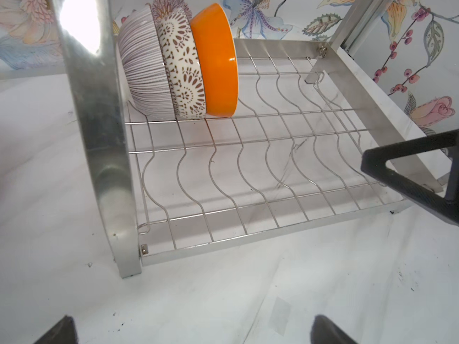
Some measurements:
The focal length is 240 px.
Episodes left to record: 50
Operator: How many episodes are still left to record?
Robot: 50 episodes
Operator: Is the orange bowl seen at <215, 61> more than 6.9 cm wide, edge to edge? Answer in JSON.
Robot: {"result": false}
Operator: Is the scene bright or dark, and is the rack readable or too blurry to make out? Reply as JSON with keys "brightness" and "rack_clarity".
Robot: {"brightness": "bright", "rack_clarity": "readable"}
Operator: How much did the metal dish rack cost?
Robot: The photo can't tell me what the rack cost.
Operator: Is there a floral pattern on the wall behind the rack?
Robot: Yes, there is.
